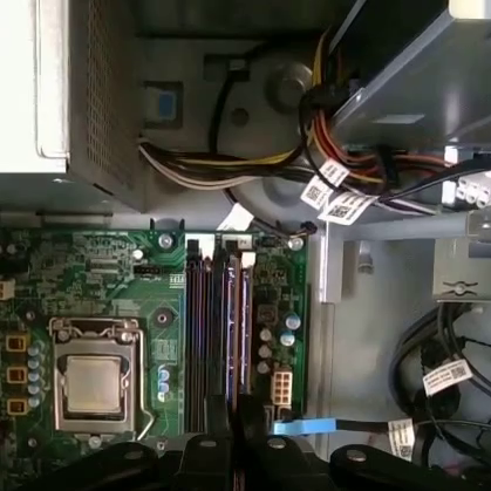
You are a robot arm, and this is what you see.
grip width for the CPU socket @ (99,354)	1.9 inches
range to the CPU socket @ (99,354)	10.3 inches
camera range to the motherboard @ (62,342)	10.3 inches
